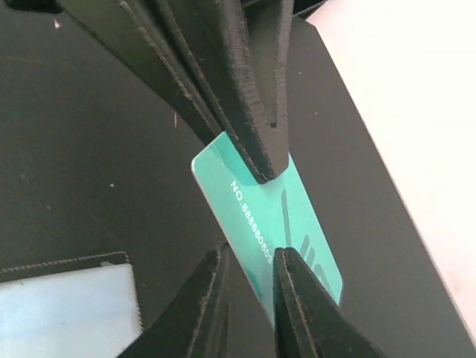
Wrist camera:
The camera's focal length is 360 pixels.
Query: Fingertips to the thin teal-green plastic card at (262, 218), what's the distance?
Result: I estimate 1.4 cm.
